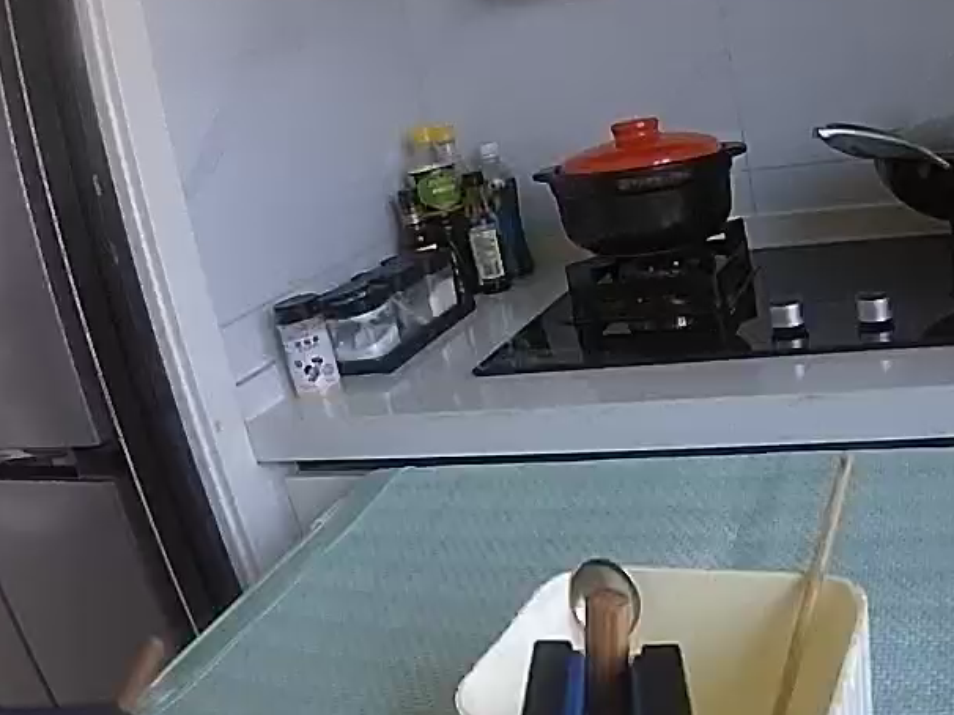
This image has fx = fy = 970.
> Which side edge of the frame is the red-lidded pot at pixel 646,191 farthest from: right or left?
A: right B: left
B
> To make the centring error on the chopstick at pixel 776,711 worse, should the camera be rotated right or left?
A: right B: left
B
